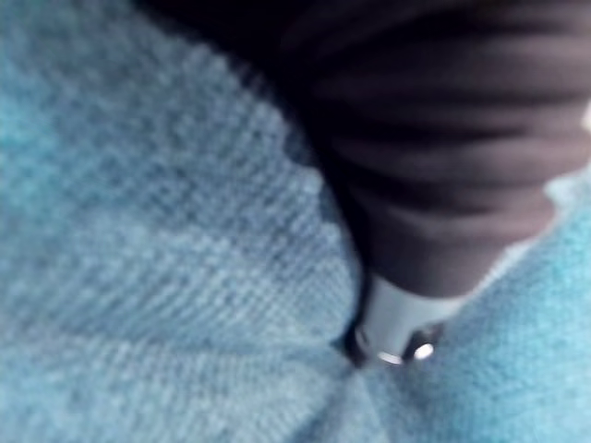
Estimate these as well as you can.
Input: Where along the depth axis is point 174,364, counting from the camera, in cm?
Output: 7.4
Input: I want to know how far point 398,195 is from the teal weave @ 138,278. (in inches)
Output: 2.2
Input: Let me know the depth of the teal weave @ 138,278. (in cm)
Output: 5.2
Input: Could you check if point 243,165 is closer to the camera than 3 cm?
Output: No.
